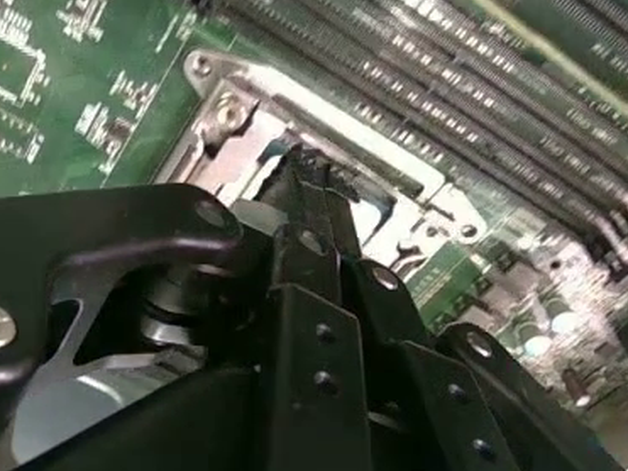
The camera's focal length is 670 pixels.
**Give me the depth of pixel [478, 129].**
18.9 cm

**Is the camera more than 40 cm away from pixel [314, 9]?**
no

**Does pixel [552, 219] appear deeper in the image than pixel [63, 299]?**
yes

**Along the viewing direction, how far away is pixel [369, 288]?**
12.1 cm

